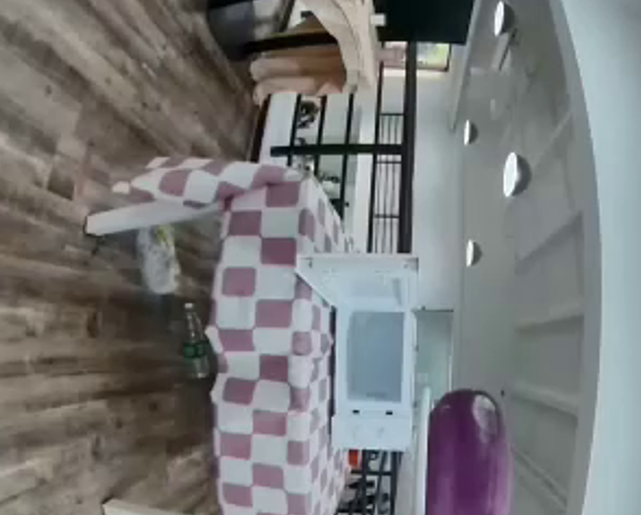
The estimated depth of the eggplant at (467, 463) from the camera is 11 cm.
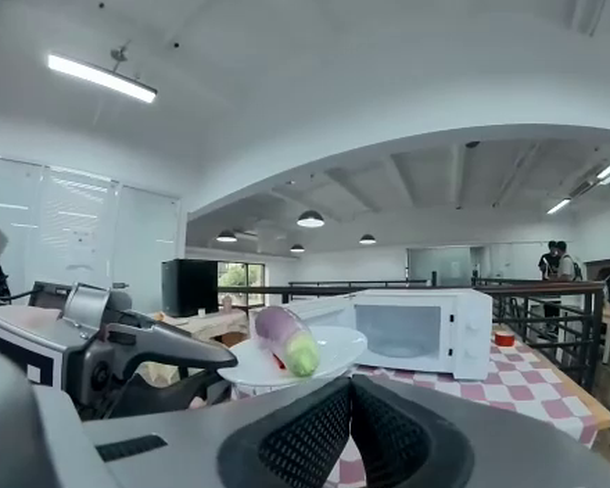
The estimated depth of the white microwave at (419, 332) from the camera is 55 cm.
